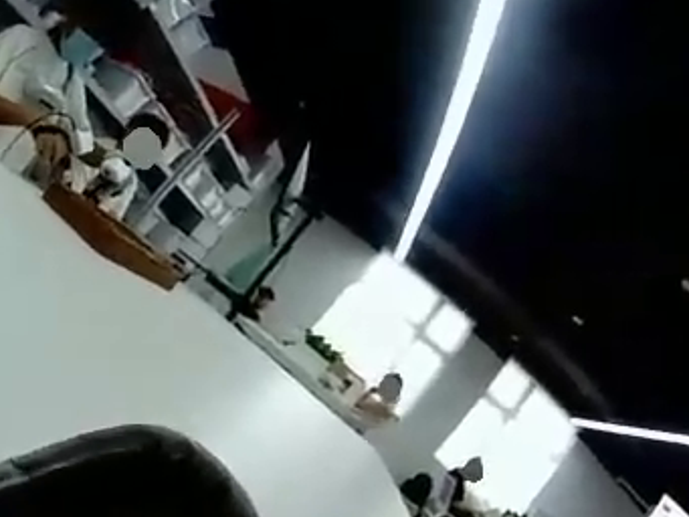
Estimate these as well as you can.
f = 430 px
Please determine how far apart the point at column 209, row 152 and the point at column 538, row 190 are. (in feet) The distance is about 9.7 feet.
the camera and the point at column 384, row 239 less than 9 feet apart? No
How far into the scene is the point at column 251, row 120, counting from the camera? (in feet) Estimated at 14.8 feet.
